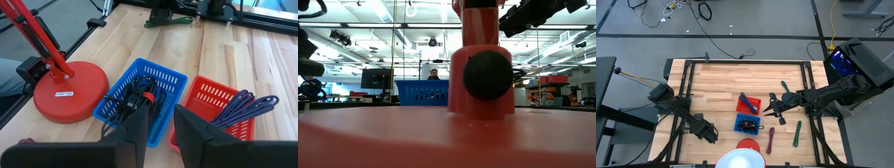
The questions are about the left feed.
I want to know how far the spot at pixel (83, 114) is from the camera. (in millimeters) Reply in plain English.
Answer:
The spot at pixel (83, 114) has a depth from the camera of 281 millimeters.
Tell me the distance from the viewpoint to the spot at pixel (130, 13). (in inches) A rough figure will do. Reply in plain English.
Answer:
The spot at pixel (130, 13) sits 21 inches from the camera.
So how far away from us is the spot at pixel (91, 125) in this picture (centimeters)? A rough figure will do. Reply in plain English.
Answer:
Seen from the camera, the spot at pixel (91, 125) lies at a depth of 28 centimeters.
